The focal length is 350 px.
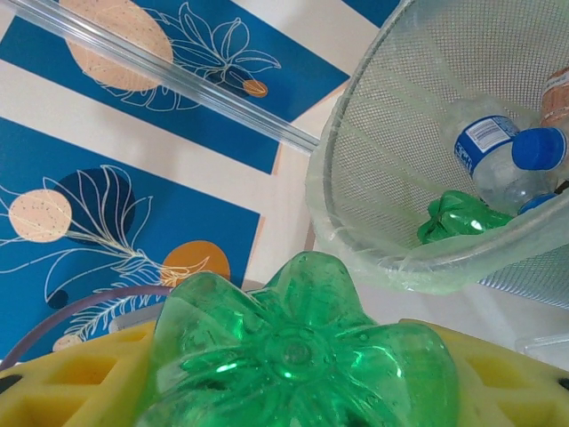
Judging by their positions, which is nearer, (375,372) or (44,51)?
(375,372)

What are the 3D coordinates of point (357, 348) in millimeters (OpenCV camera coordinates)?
(15, 26, 67)

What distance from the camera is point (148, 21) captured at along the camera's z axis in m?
0.685

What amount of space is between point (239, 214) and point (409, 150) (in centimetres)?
54.1

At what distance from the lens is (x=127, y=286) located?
710 mm

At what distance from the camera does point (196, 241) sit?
790mm

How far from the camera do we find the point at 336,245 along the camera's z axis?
263 millimetres

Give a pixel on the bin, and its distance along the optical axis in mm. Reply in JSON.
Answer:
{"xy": [382, 258], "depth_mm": 220}

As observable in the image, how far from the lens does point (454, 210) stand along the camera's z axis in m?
0.290

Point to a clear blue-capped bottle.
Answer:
(498, 160)

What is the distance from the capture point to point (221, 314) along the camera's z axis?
71mm

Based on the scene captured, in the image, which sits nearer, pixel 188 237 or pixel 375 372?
pixel 375 372

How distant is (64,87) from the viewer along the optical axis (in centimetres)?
71.0

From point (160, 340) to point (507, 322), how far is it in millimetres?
461

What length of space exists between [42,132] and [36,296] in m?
0.315

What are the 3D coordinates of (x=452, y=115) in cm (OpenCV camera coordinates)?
(18.1, -10.5, 36.9)

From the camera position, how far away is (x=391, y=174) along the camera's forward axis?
36.3cm

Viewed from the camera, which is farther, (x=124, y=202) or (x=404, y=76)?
(x=124, y=202)

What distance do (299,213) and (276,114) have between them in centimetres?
26.5
